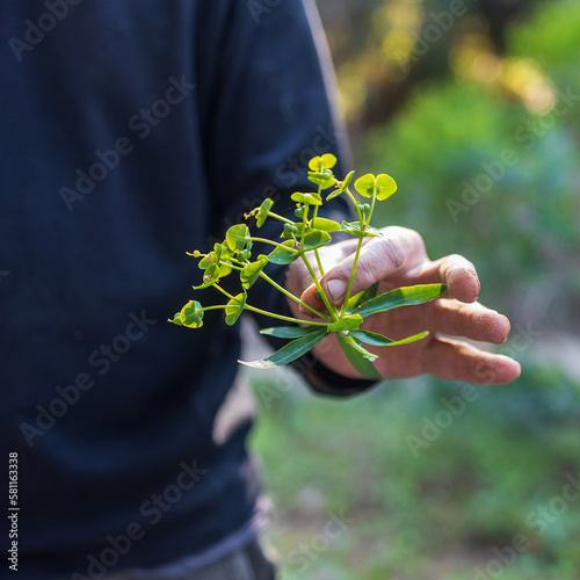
Operator: Q: distance between the green plant near <309, 251> and the plant stem near <269, 313> in mm? Answer in JSON.
Robot: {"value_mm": 57}
Operator: Checking: how far is the plant stem near <269, 313> from my camera right now in mm? Answer in JSON.
Robot: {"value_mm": 677}
Operator: Work out how far the point at <2, 385> is from the camera's viewpoint. Report lengths in mm. Answer in JSON.
Robot: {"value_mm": 852}
